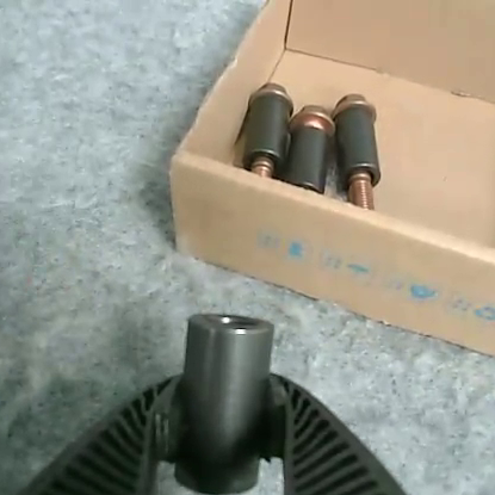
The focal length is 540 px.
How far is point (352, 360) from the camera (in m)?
0.192
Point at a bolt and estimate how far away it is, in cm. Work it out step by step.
Location: (358, 161)
Endpoints: (338, 153), (377, 150)
Size in pixels = sqrt((377 - 338)^2 + (153 - 150)^2) = 39 px
Actual size ≈ 1.6 cm
Depth = focal length * actual size / size in pixels = 540 * 1.6 / 39 = 22.2 cm
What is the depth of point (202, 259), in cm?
20.7
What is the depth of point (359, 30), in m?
0.268
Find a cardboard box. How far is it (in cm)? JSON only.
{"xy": [484, 251], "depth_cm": 15.9}
